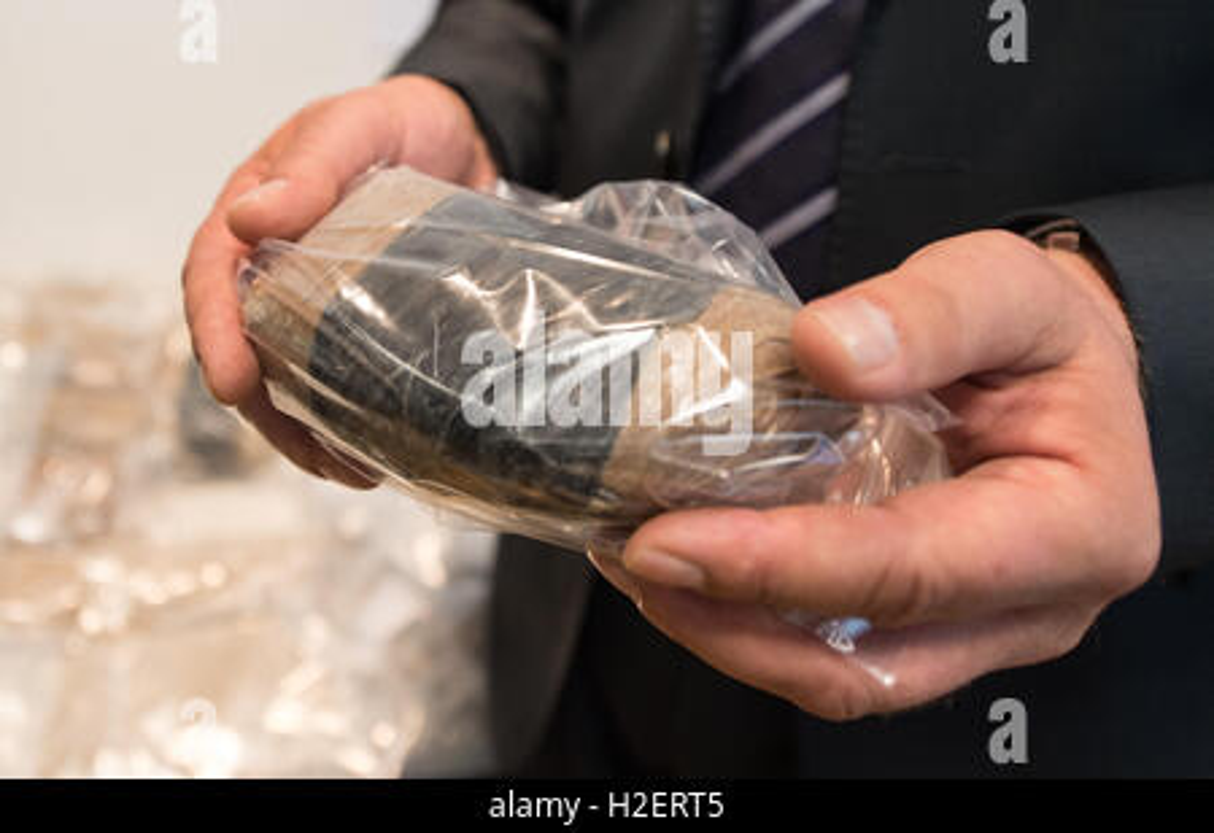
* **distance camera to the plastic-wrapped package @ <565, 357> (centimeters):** 23.5
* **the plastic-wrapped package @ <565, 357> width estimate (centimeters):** 8.7
